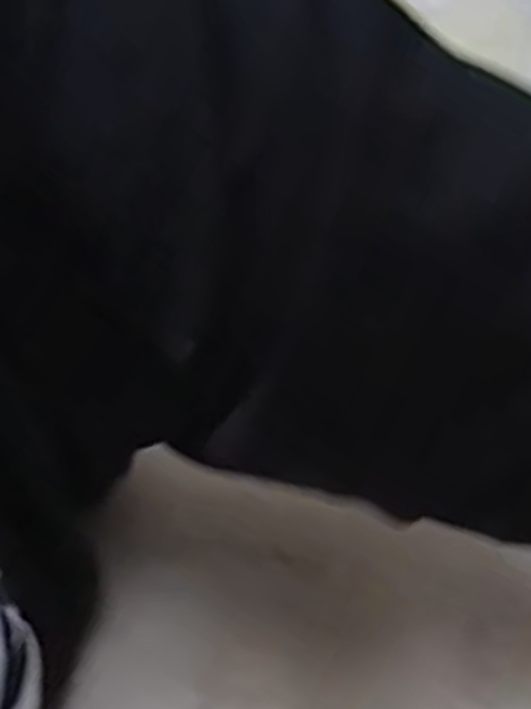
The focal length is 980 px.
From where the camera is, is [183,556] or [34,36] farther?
[183,556]

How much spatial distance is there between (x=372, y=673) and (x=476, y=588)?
4.5 cm

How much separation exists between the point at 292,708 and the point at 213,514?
0.074 metres

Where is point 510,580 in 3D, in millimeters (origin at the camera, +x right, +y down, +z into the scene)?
(84, 78, 333)

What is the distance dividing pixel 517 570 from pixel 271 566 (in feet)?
0.282

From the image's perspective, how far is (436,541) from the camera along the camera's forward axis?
1.125ft

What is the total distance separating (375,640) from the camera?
1.083 feet

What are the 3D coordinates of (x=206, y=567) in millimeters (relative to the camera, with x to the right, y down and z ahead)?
(-20, 75, 355)

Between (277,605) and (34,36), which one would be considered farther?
(277,605)

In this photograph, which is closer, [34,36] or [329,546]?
[34,36]

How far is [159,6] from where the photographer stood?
0.167 m

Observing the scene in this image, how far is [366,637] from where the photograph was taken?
1.087ft

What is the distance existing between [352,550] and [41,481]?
0.138 meters

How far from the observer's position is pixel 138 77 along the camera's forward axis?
0.554 ft

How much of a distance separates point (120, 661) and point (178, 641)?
20 mm

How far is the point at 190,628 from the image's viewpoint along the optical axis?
0.343m

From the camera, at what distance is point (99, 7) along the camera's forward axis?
165 millimetres

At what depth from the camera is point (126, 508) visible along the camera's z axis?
0.365 m

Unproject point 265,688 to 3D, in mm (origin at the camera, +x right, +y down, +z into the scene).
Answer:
(1, 109, 330)

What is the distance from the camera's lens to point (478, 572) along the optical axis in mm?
336
